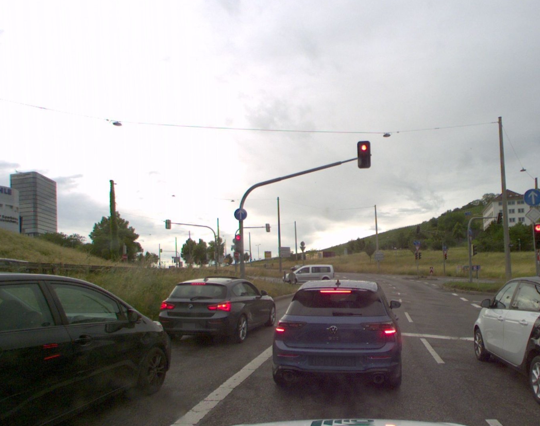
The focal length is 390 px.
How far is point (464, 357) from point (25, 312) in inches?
255

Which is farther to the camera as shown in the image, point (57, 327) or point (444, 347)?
point (444, 347)

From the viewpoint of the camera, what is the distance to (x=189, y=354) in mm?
7780

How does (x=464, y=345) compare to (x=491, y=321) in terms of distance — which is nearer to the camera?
(x=491, y=321)

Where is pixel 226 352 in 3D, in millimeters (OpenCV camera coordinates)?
(-820, 2706, 7573)

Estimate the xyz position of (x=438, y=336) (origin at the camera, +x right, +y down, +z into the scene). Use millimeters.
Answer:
(4122, 2928, 8572)

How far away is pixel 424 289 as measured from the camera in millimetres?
26373

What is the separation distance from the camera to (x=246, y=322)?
889cm

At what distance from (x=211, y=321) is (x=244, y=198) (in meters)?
11.3

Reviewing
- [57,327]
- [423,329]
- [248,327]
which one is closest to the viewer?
[57,327]

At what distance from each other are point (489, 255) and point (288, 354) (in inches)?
3053

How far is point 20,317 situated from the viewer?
3.74 metres

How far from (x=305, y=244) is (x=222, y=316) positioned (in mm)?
40405

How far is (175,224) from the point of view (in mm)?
43725

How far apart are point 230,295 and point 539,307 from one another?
6113 millimetres

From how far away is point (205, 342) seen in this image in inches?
325

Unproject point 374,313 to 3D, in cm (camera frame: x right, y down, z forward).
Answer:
(133, 124, 464)

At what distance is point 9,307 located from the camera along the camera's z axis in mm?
3821

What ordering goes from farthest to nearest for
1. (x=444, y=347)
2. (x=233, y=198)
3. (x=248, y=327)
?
1. (x=233, y=198)
2. (x=248, y=327)
3. (x=444, y=347)

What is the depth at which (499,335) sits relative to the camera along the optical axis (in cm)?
515

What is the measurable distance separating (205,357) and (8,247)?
107 feet

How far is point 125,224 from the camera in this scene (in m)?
78.5

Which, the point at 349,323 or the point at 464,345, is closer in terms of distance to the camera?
the point at 349,323
